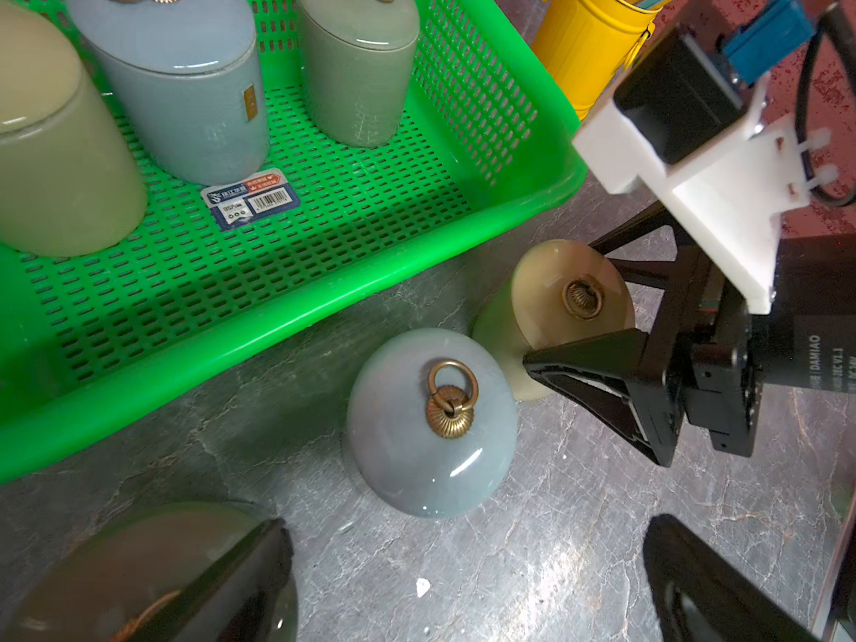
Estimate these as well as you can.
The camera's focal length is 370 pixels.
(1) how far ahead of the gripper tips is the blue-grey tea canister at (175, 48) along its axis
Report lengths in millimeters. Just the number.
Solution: 158
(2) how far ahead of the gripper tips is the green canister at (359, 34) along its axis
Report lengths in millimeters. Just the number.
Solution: 222
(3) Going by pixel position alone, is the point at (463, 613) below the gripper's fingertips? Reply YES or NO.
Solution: YES
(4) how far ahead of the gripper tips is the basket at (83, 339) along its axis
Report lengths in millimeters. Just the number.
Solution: 114
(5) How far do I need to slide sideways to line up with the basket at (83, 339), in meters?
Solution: left 0.208
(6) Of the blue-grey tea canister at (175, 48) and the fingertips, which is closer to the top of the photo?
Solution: the blue-grey tea canister at (175, 48)
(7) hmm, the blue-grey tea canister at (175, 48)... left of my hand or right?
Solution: left
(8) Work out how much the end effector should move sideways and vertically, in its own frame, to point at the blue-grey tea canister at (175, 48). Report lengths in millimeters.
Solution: left 143 / up 119
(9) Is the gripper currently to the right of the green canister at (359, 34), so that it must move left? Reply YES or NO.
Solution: YES
